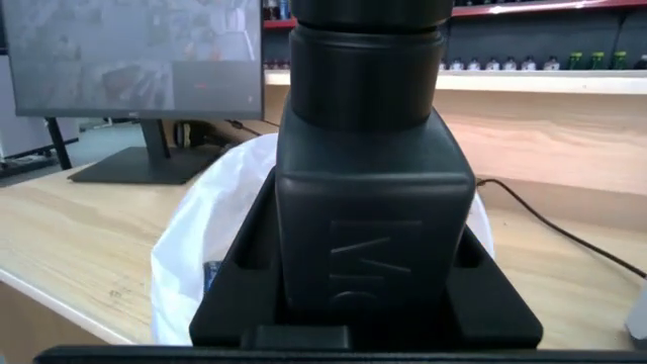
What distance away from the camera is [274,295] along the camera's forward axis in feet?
0.241

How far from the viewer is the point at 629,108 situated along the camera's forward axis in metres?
0.470

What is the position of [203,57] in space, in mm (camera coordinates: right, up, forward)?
(-208, 225, 573)

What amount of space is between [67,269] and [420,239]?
1.459 ft

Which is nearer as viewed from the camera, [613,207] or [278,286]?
[278,286]

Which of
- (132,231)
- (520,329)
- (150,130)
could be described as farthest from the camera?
(150,130)

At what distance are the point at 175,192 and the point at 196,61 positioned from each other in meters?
0.232

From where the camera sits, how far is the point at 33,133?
885 millimetres

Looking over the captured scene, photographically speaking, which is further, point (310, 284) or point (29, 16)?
point (29, 16)

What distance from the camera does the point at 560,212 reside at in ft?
1.508

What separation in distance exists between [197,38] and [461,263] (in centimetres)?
60.8

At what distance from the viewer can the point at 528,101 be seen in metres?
0.519

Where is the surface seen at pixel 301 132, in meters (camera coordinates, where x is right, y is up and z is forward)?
(-0.005, 0.011, 0.070)

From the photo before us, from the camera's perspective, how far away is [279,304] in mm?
74

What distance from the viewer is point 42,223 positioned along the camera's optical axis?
47.4 centimetres

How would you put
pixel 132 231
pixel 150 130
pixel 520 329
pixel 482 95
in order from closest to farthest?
pixel 520 329 < pixel 132 231 < pixel 482 95 < pixel 150 130

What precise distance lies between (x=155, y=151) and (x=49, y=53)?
0.791ft

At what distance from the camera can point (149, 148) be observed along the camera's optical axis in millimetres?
668

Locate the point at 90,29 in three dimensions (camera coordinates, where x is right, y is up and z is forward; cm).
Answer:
(-41.0, 27.6, 57.8)

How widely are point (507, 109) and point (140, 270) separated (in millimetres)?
572

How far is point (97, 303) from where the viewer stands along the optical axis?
1.055ft

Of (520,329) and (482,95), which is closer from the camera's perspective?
(520,329)
